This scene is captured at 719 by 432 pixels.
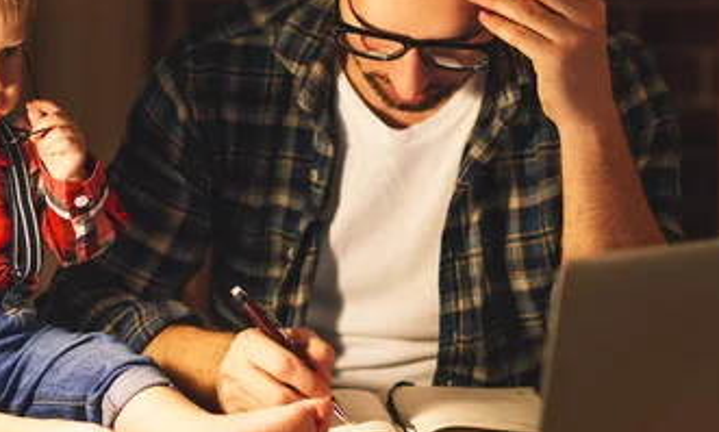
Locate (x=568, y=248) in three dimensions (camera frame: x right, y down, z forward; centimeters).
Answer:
(20, 3, 195)

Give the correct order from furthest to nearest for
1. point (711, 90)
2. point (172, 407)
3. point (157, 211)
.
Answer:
point (711, 90) > point (157, 211) > point (172, 407)

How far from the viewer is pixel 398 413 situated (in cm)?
171

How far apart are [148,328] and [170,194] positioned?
0.59 ft

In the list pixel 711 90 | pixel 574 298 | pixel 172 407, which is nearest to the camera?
pixel 574 298

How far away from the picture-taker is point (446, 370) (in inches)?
80.9

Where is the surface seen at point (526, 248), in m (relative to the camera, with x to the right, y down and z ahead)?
(0.17, 0.03, 2.08)

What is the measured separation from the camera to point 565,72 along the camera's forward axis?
185 centimetres

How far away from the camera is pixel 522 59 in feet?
6.77

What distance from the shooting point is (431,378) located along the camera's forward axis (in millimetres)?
2038

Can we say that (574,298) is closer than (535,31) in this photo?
Yes

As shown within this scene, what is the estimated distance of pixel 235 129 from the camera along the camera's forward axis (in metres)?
2.07

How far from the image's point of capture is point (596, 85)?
1870 mm

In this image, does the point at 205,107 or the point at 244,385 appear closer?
the point at 244,385

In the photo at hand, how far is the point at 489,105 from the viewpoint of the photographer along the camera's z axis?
80.9 inches

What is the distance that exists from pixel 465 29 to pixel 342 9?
127 mm

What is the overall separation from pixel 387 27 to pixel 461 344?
0.38m

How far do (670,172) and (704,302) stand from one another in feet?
2.87

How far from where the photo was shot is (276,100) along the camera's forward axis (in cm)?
207

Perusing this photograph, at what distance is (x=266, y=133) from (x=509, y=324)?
0.33 meters

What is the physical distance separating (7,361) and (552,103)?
57cm

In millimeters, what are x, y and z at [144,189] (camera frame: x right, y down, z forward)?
(-219, -26, 2013)

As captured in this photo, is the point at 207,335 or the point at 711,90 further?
the point at 711,90
